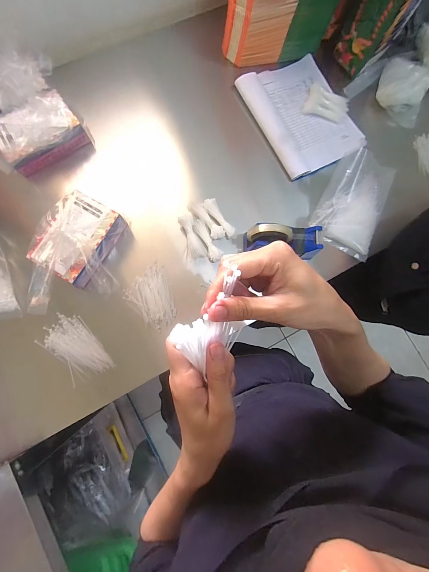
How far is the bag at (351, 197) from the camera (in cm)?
61.8
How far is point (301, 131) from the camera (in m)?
0.66
